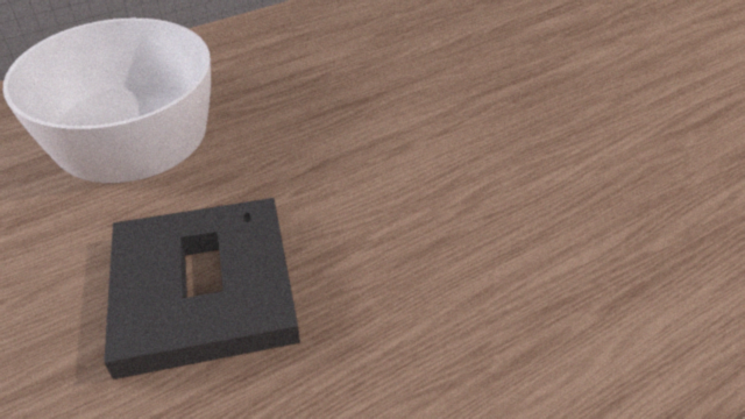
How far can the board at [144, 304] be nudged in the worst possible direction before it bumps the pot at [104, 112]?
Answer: roughly 2.1 inches
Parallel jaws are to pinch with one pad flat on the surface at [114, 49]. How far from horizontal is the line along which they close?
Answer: roughly 12 deg
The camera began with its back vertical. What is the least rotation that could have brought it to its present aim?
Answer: roughly 45 deg
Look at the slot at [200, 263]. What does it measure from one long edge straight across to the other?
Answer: roughly 0.9 inches
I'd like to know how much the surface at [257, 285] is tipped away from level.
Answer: roughly 0 deg
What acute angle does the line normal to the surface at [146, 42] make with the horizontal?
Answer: roughly 11 deg
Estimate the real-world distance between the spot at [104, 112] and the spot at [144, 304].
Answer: roughly 8.6 inches
